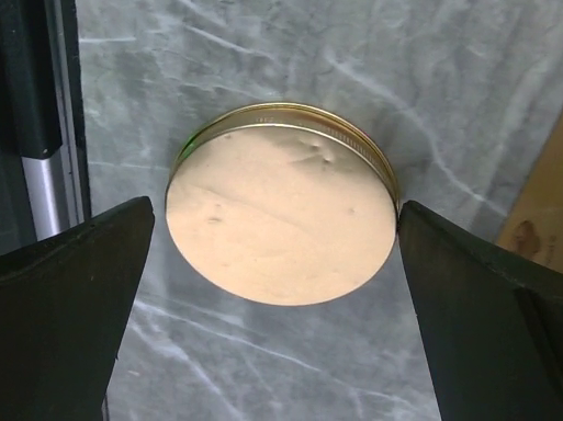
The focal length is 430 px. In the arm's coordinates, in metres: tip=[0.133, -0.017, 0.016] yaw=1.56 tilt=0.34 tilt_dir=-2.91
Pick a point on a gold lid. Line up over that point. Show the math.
Gold lid: at (282, 193)
Going straight down, the gripper lands at: (271, 209)
Error right in the image ≈ 0.004 m
Error up in the image ≈ 0.013 m
Image right, in the arm's axes = (cos(yaw), sin(yaw)) = (cos(1.56), sin(1.56)) = (0.011, 1.000)
Image up, in the arm's axes = (-sin(yaw), cos(yaw)) = (-1.000, 0.011)
Move = error right × image right + error up × image up = 0.004 × (0.011, 1.000) + 0.013 × (-1.000, 0.011) = (-0.013, 0.004) m
Target = tip + move = (0.133, -0.017) + (-0.013, 0.004) = (0.120, -0.013) m
Length of the move = √((-0.013)² + 0.004²) = 0.014 m
Lined up to begin with (within 0.02 m)? 0.014 < 0.02, so yes
